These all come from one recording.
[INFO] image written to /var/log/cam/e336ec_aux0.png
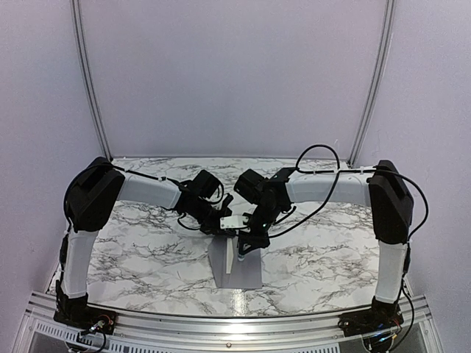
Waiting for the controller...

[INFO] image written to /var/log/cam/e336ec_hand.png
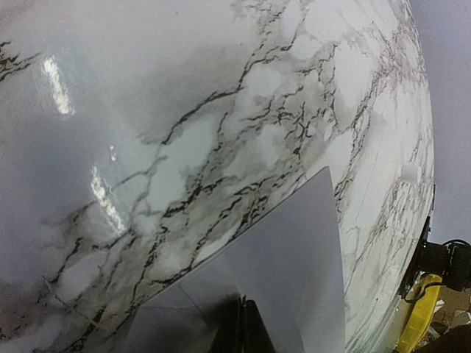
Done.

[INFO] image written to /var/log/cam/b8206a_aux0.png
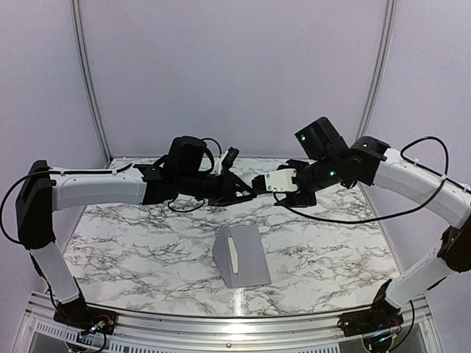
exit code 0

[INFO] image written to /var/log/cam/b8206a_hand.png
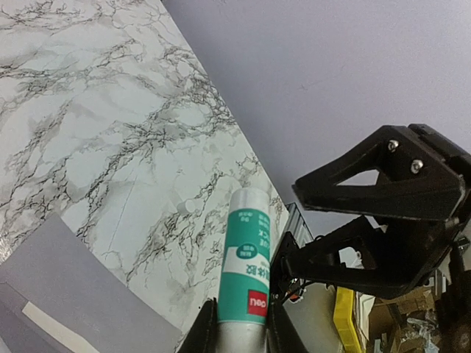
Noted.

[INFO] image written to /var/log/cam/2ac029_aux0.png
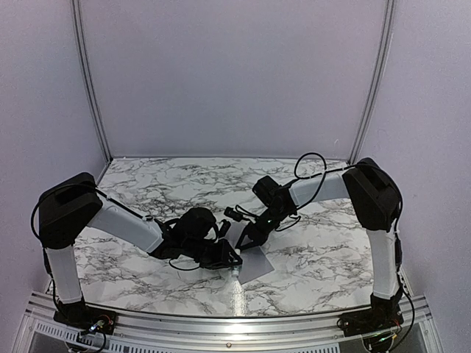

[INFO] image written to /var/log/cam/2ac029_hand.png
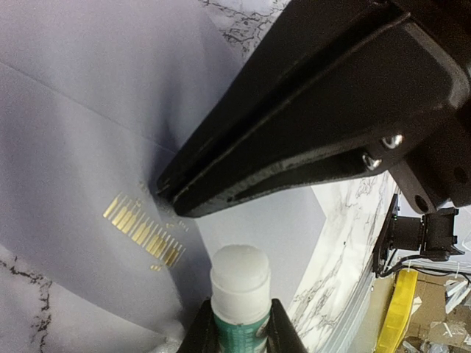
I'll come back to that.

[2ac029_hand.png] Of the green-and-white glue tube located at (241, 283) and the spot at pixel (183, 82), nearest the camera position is the green-and-white glue tube located at (241, 283).
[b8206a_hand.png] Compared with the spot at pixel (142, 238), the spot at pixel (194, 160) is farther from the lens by 13.0 centimeters.
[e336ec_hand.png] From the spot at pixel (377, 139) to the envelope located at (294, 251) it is 12.3 centimeters.
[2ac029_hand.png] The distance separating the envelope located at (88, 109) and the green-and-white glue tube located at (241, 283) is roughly 6.5 centimeters.
